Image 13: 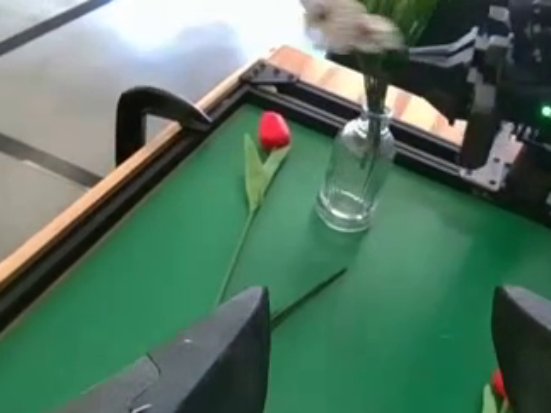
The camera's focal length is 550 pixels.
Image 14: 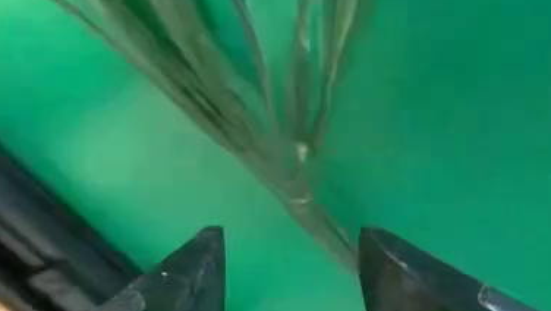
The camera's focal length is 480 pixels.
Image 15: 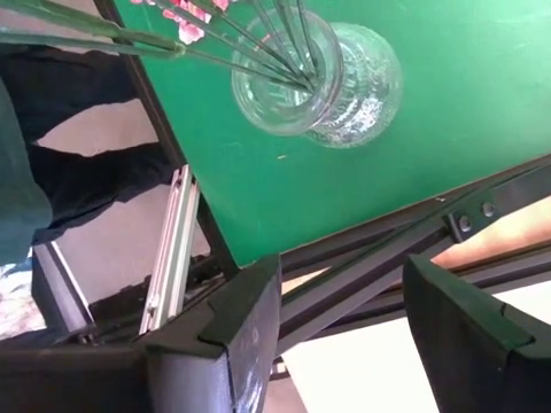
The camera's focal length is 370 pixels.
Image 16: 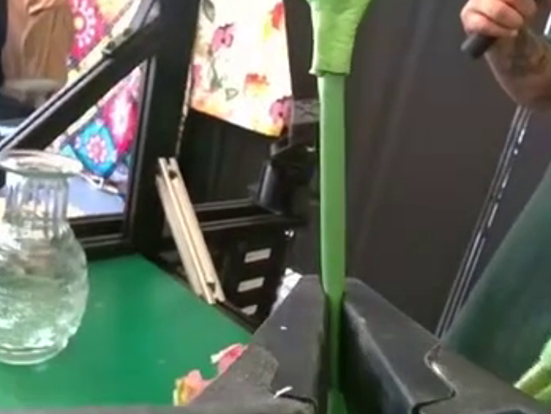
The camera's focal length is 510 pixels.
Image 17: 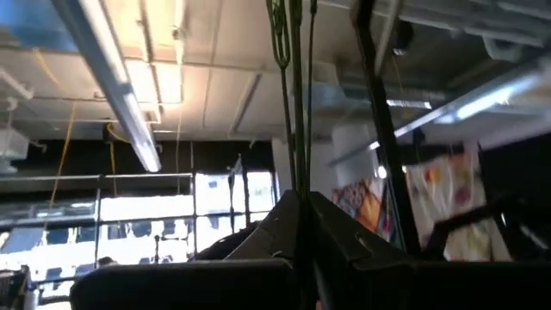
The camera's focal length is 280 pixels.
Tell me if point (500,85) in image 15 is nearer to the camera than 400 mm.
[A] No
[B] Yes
[B] Yes
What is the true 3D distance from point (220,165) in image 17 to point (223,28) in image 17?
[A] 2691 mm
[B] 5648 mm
[A] 2691 mm
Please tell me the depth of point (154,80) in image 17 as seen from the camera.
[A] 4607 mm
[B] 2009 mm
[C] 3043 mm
[C] 3043 mm
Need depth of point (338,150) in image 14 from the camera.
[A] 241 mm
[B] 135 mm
[B] 135 mm
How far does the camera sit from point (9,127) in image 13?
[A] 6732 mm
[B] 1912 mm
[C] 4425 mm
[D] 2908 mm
[B] 1912 mm
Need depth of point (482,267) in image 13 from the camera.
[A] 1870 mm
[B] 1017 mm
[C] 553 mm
[C] 553 mm
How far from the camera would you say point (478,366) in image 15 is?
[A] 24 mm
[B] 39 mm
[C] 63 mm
[C] 63 mm
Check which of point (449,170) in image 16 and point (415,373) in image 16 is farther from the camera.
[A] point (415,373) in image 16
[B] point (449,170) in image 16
[B] point (449,170) in image 16
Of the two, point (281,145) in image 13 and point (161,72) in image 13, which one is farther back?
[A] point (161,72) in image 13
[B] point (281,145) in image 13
[A] point (161,72) in image 13
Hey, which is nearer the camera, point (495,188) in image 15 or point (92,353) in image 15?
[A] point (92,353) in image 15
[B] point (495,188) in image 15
[A] point (92,353) in image 15
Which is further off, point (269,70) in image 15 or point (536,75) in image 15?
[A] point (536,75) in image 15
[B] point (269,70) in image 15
[A] point (536,75) in image 15
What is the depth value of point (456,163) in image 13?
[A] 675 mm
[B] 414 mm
[A] 675 mm
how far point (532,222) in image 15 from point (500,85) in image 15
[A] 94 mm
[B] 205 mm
[A] 94 mm
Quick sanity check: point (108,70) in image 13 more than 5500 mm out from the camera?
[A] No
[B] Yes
[A] No
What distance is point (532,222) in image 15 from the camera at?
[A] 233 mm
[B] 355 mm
[A] 233 mm
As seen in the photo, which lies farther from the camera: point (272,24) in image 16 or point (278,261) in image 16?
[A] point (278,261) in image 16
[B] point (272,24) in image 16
[B] point (272,24) in image 16
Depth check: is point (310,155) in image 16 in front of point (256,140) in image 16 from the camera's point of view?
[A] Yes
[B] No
[A] Yes
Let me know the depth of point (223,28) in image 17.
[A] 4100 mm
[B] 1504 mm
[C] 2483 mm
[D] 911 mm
[C] 2483 mm
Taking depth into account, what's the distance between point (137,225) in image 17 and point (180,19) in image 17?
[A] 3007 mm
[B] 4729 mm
[A] 3007 mm
